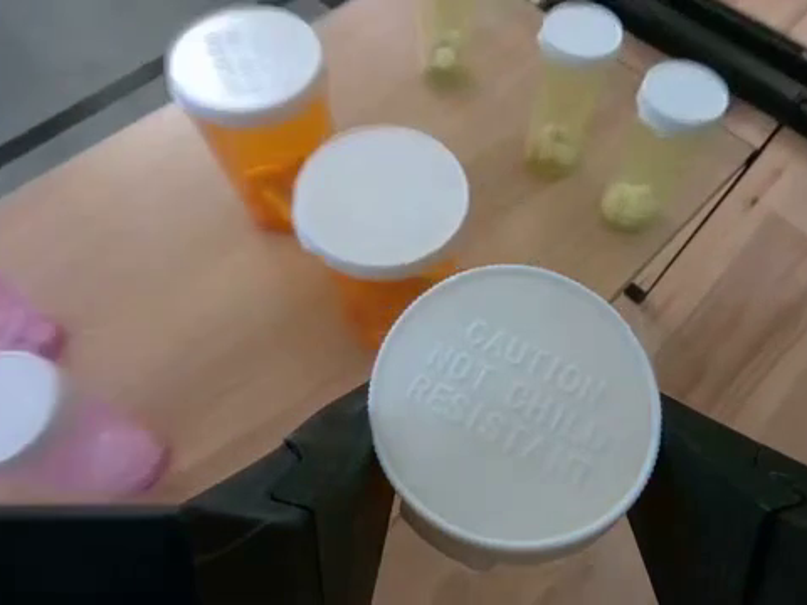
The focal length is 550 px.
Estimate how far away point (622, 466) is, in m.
0.08
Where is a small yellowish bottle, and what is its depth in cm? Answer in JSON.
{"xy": [681, 99], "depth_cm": 16.4}
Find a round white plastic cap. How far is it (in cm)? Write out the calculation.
Location: (516, 400)
Edges: (448, 279), (581, 545)
Apparent span = √((581 - 448)² + (545 - 279)²) = 297 px
Physical span ≈ 4.5 cm
Depth = focal length × physical span / apparent span = 550 × 4.5 / 297 = 8.3 cm
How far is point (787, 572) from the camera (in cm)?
5.7
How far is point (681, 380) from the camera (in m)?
0.34
